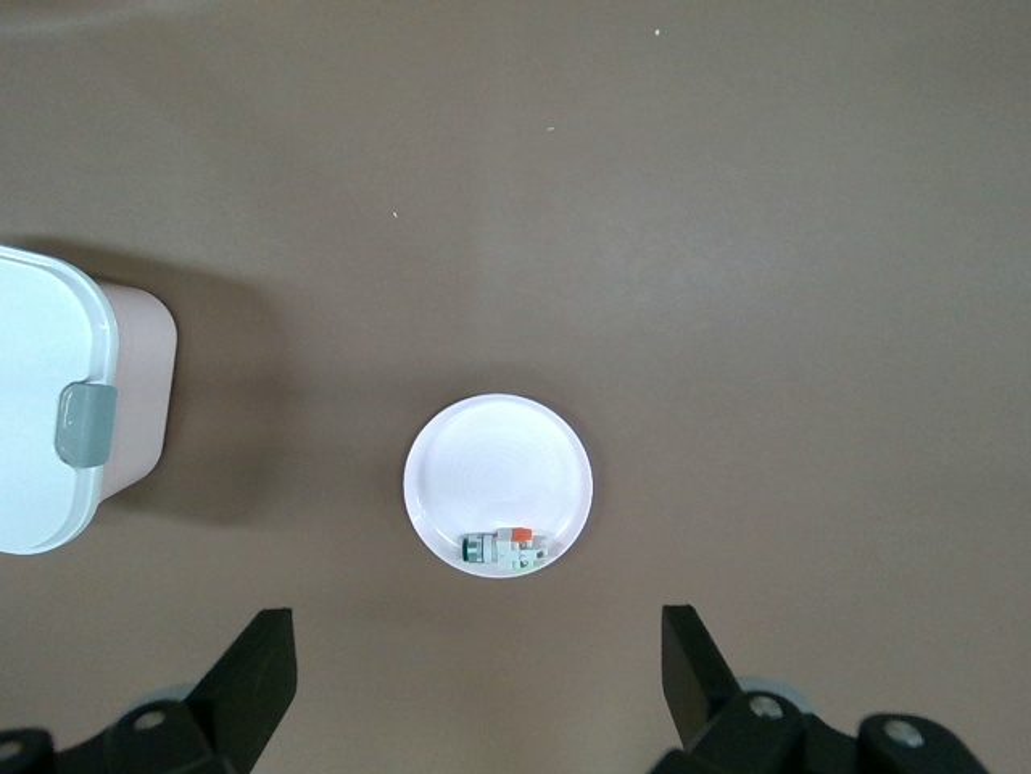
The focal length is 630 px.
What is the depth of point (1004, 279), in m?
0.583
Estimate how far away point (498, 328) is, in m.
0.607
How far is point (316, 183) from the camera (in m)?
0.596
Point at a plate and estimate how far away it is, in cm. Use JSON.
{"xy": [495, 463], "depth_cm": 61.6}
